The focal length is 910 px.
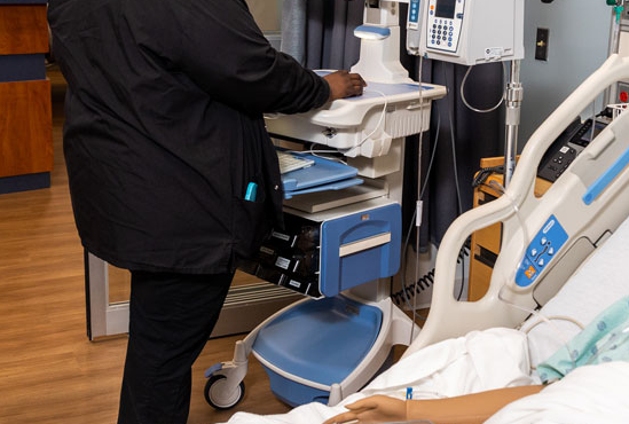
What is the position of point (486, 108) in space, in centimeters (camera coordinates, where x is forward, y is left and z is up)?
(312, -60, 36)

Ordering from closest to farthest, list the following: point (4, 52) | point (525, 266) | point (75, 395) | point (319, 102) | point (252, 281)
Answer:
point (525, 266) < point (319, 102) < point (75, 395) < point (252, 281) < point (4, 52)

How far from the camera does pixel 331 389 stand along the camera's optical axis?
234 centimetres

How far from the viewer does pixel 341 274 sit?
235 centimetres

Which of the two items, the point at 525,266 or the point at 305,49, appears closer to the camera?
the point at 525,266

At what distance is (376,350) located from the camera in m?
2.51

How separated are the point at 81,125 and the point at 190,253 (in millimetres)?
339

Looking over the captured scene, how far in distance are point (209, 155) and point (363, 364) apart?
2.81 ft

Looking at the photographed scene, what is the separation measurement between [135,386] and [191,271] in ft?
1.03

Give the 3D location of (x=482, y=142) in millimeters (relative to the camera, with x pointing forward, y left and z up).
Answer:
(3149, -594, 245)

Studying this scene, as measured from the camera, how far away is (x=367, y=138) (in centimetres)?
228

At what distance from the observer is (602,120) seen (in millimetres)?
2223

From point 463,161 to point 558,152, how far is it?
0.84 metres

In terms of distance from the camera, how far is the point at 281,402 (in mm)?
2627

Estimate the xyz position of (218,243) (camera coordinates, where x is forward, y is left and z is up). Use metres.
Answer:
(1.92, 0.20, -0.06)

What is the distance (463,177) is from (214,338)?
39.9 inches

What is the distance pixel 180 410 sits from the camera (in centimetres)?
207

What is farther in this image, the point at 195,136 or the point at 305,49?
the point at 305,49

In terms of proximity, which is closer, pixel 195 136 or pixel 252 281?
pixel 195 136

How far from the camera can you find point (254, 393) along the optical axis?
269 centimetres

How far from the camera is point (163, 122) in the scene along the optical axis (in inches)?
72.4

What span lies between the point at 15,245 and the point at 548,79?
2278 millimetres

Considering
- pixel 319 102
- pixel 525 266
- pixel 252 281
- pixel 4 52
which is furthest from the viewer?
pixel 4 52
